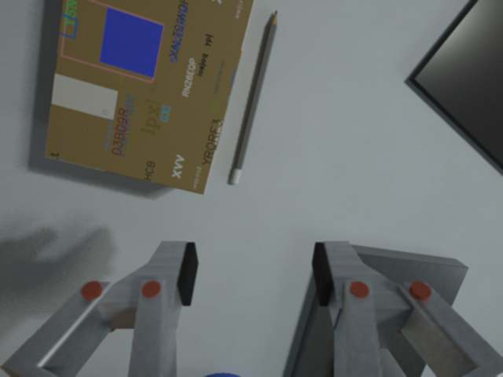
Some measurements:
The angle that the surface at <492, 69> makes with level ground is 0 degrees.
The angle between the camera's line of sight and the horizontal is 72 degrees.
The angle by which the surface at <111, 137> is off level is 0 degrees.
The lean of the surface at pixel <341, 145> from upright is 90 degrees.
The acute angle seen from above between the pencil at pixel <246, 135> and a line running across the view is 76 degrees.
